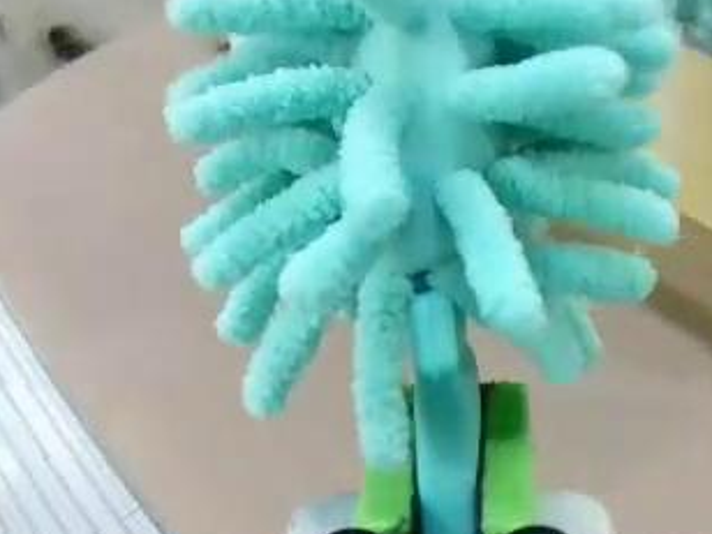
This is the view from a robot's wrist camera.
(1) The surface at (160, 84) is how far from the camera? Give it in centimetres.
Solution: 112.2 centimetres
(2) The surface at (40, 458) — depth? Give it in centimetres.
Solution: 92.8 centimetres
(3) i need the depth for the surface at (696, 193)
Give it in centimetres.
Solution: 61.8 centimetres
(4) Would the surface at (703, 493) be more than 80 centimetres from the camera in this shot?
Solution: no
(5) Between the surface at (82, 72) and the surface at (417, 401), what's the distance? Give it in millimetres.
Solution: 1189 millimetres
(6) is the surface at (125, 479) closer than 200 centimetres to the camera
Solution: yes
